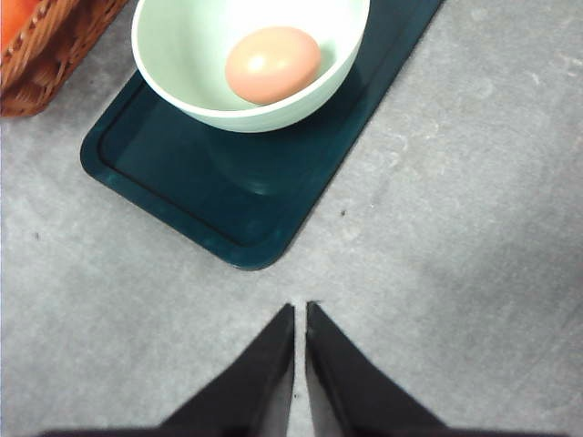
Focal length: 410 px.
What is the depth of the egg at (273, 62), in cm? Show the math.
Physical span ~ 5.6 cm
Opposite edges: (229, 85), (315, 42)
Span in the image = sqrt((315 - 229)**2 + (85 - 42)**2) = 96 px
Distance = focal length * physical span / span in the image = 410 * 5.6 / 96 = 23.9 cm
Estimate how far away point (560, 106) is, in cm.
24.7
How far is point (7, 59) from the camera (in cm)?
23.5
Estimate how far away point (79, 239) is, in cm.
27.1
